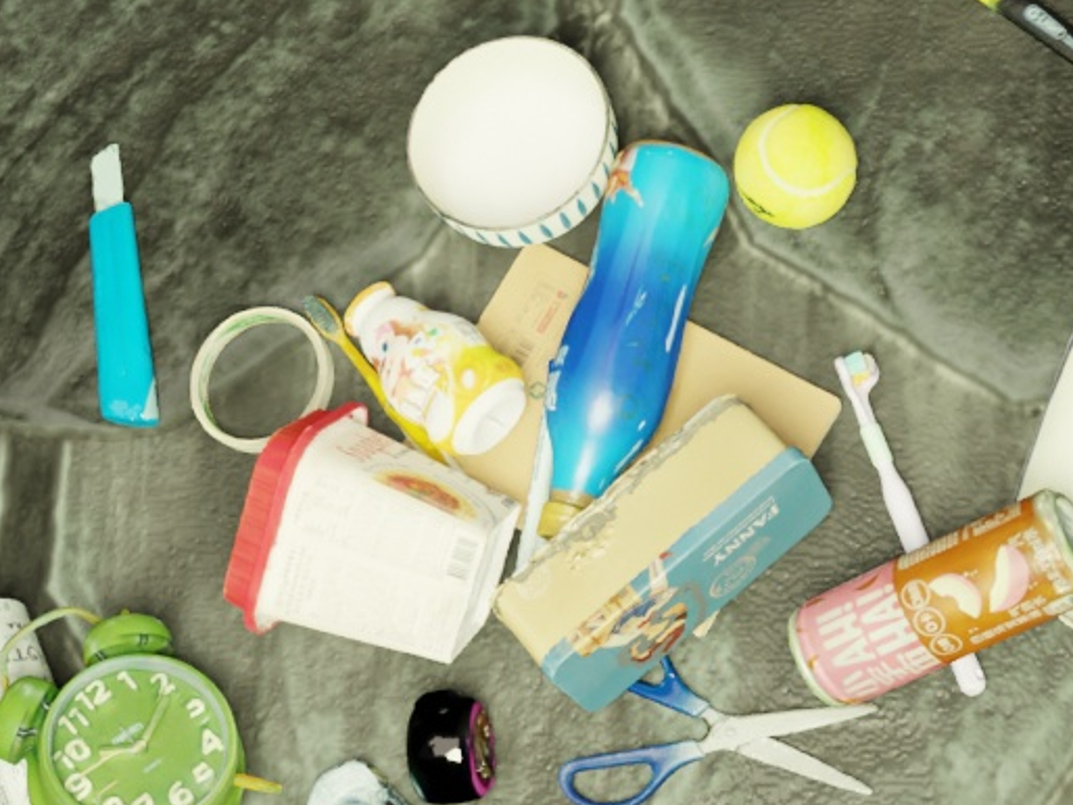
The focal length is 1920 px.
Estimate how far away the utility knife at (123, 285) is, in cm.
115.3
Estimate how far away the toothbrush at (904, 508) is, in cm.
98.4
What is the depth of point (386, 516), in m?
0.950
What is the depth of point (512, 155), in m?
1.039
